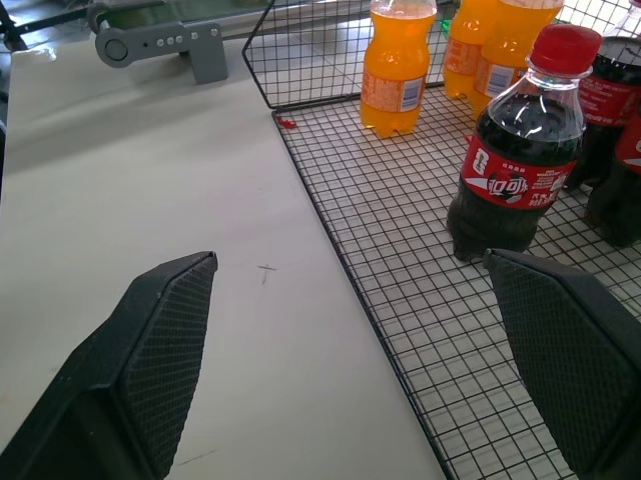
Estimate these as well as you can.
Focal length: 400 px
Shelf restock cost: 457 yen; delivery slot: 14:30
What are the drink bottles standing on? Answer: A black wire mesh rack
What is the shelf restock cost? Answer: 457 yen
What's the length of the vector from the cola bottle at (x=516, y=170) to the spot at pixel (x=355, y=261) in metres? Leave out the unit. Answer: 0.123
Please report the distance between the lens and the spot at pixel (x=460, y=454). Report lengths in metres. Leave out the unit. Answer: 0.203
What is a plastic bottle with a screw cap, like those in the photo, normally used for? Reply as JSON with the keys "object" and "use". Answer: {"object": "plastic bottle", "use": "holding drinks"}
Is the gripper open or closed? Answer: Open
